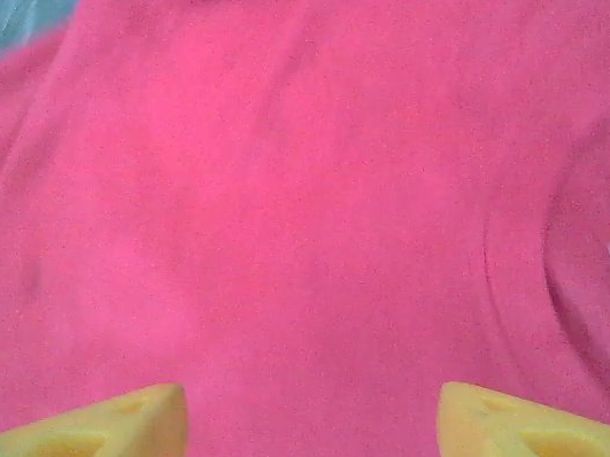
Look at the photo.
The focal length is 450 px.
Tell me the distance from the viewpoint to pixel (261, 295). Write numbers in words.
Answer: Eight inches
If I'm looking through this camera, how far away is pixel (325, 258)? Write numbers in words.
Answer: Eight inches
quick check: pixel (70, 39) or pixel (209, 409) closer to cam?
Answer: Pixel (209, 409)
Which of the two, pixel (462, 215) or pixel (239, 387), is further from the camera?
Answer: Pixel (239, 387)
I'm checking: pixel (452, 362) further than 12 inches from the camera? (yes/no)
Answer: No
